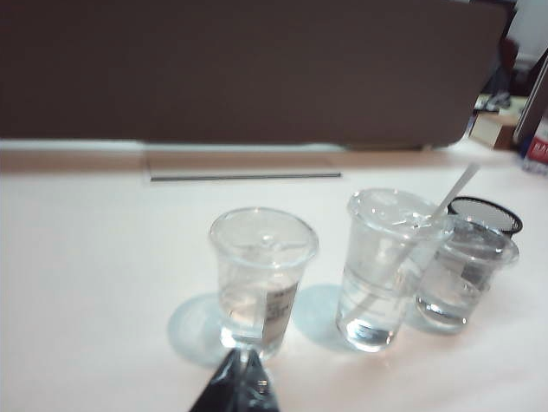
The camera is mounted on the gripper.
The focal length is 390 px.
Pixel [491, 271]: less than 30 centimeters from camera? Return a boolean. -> false
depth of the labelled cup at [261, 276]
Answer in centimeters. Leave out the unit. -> 31.7
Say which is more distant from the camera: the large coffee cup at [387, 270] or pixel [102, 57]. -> pixel [102, 57]
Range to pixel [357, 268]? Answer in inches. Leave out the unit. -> 14.7
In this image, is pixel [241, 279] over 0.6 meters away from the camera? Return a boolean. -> false
